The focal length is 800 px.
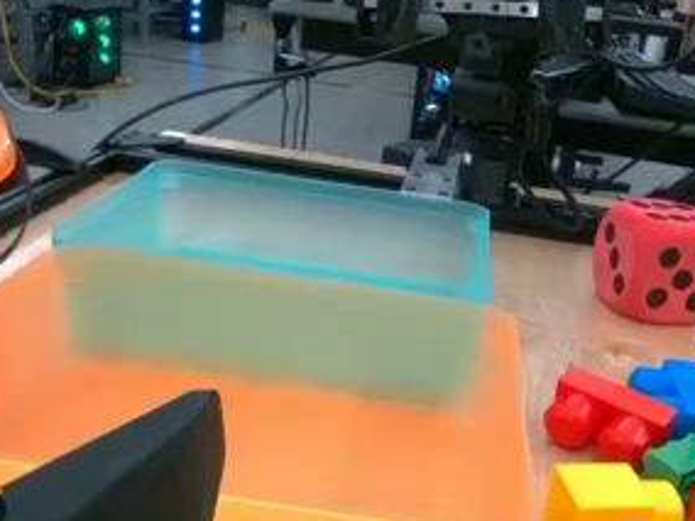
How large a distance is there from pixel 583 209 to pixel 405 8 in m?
0.324

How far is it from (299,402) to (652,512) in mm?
196

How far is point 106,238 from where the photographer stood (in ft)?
1.684

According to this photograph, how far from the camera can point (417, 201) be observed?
0.609 m

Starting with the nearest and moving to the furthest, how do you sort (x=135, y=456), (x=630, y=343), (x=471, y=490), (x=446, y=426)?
1. (x=135, y=456)
2. (x=471, y=490)
3. (x=446, y=426)
4. (x=630, y=343)

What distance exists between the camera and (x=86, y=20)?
178.79 inches

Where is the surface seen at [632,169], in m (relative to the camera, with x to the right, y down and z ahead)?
(0.397, -0.125, 1.071)

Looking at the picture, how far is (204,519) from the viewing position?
10.1 centimetres

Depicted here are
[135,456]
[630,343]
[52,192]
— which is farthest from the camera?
[52,192]

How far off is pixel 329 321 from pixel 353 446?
0.070 metres

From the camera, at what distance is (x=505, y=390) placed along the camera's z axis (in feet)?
1.308

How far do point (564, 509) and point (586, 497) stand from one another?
1.3 centimetres

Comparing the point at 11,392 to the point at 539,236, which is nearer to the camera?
the point at 11,392

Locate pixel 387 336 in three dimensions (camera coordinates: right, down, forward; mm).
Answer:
(24, 42, 439)

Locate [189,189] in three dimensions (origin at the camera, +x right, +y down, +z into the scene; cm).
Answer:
(-11.9, -5.4, 62.6)

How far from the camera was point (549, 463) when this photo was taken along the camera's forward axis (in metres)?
0.410

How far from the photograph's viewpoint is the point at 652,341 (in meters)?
0.559

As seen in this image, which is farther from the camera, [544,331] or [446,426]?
[544,331]

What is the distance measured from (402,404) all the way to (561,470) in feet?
0.394

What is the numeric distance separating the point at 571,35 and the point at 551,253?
0.228m

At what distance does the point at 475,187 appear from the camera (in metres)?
0.758

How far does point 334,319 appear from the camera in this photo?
440 millimetres
